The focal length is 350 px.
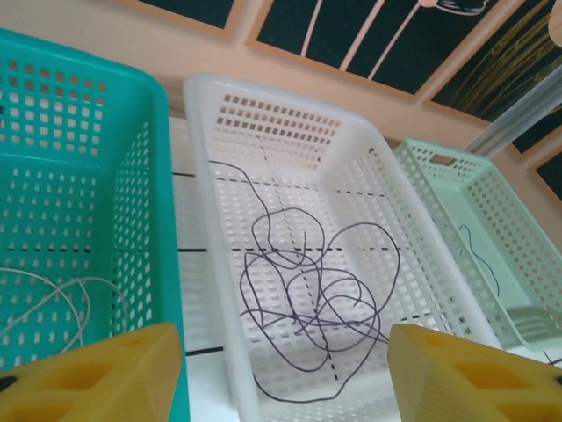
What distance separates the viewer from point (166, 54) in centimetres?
42.3

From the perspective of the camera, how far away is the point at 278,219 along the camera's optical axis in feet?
1.399

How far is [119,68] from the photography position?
30.0cm

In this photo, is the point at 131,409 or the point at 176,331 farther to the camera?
the point at 176,331

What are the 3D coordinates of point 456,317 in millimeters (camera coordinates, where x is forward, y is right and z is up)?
(344, 176, -104)

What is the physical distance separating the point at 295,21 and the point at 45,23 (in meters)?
0.279

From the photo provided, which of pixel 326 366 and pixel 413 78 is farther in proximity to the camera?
pixel 413 78

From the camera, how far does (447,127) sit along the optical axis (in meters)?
0.701

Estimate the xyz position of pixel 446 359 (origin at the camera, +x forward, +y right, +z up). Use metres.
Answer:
(0.070, 0.034, -0.030)

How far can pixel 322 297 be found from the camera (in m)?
0.387

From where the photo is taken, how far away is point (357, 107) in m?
0.585

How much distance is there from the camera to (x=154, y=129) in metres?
0.281

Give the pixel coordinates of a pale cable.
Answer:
(59, 289)

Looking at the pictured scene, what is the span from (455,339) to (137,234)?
0.758 feet

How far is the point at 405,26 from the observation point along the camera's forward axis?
0.479m

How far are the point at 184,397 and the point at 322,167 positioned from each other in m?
0.377

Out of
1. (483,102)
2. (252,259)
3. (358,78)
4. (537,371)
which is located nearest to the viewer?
(537,371)

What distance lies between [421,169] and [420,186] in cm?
2.6
